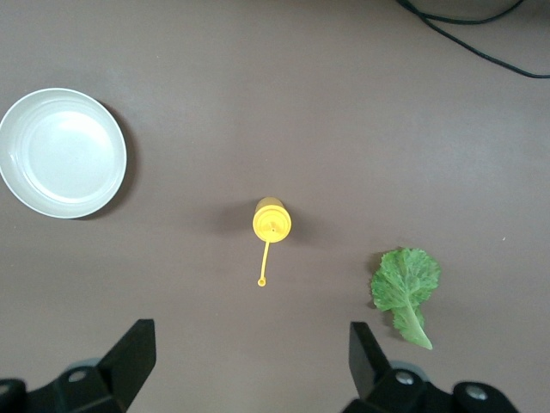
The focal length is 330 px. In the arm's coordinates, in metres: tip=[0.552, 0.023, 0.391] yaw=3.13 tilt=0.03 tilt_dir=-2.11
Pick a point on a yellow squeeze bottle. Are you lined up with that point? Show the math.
Yellow squeeze bottle: pixel (271, 223)
Where the gripper would land: (263, 239)
Error right in the image ≈ 0.011 m
Error up in the image ≈ 0.020 m
Image right, in the arm's axes = (cos(yaw), sin(yaw)) = (cos(3.13), sin(3.13)) = (-1.000, 0.012)
Image up, in the arm's axes = (-sin(yaw), cos(yaw)) = (-0.012, -1.000)
Move = error right × image right + error up × image up = 0.011 × (-1.000, 0.012) + 0.020 × (-0.012, -1.000) = (-0.011, -0.020) m
Goal = tip + move = (0.552, 0.023) + (-0.011, -0.020) = (0.541, 0.003) m
Length of the move = √((-0.011)² + (-0.020)²) = 0.023 m
Lined up (within 0.02 m)? 0.023 ≥ 0.02, so no
